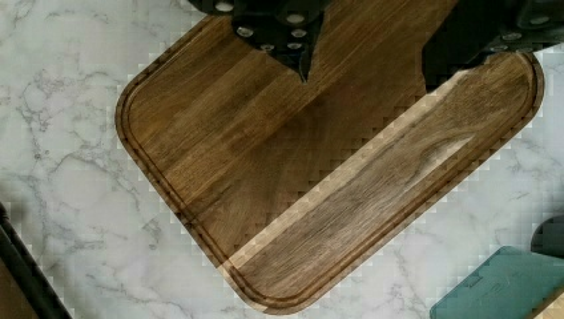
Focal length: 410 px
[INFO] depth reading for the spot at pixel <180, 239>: 44.9 centimeters.
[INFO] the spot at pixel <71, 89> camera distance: 47.6 centimeters.
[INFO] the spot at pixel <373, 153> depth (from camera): 42.6 centimeters.
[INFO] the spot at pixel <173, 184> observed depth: 44.3 centimeters.
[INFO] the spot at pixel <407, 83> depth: 43.2 centimeters.
